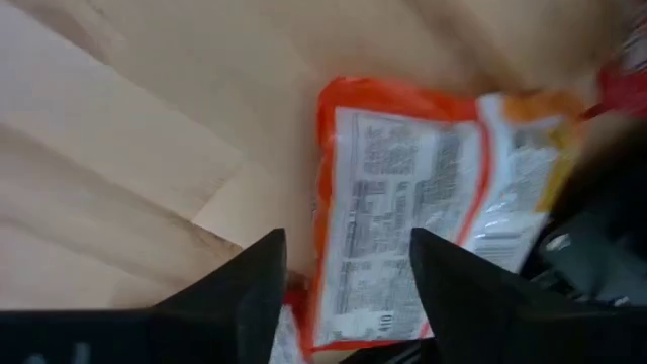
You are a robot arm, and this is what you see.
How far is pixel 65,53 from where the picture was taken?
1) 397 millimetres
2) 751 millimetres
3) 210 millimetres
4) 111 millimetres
4) 111 millimetres
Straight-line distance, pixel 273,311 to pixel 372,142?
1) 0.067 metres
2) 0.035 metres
1) 0.067 metres
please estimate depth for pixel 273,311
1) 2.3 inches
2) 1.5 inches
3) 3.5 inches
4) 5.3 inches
3) 3.5 inches
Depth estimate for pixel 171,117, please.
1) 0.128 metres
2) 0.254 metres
1) 0.128 metres
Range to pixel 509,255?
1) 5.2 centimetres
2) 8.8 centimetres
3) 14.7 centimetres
3) 14.7 centimetres
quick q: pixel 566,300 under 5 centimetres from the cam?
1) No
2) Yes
1) No
